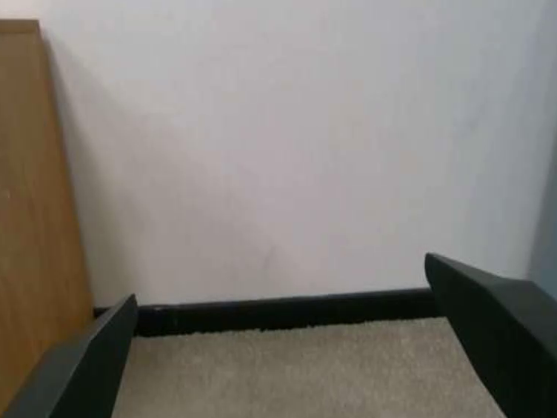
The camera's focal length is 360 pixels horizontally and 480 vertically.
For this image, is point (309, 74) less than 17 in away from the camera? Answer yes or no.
no
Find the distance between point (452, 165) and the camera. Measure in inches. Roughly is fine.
approx. 25 in
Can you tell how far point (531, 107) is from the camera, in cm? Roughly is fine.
approx. 62 cm
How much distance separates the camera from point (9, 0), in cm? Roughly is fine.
approx. 51 cm
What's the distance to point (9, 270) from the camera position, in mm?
approx. 429 mm
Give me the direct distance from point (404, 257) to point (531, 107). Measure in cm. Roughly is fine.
approx. 27 cm
